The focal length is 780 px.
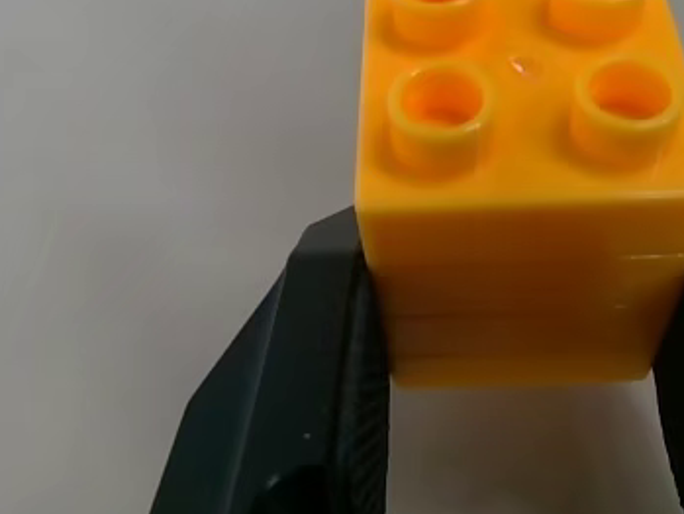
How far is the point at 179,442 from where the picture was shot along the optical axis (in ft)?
0.22

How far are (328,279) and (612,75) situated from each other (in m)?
0.03

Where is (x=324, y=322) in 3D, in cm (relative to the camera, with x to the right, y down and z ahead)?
(-0.1, 0.6, 7.1)

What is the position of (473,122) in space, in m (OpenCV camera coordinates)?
(0.012, -0.012, 0.067)

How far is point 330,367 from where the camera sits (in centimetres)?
6.7

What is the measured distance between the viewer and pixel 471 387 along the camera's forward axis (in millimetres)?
95

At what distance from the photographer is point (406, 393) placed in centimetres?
9.8

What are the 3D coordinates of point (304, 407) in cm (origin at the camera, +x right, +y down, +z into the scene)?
(-0.3, 1.2, 6.4)

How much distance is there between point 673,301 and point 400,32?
40 millimetres

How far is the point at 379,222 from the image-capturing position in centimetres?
7.1

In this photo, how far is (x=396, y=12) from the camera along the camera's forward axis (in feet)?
0.26

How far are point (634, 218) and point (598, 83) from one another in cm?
1.3

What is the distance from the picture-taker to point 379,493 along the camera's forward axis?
3.10 inches

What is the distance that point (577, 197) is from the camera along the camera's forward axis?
0.220 feet

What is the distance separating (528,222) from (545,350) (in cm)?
2.2

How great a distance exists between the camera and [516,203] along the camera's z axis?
0.224 feet
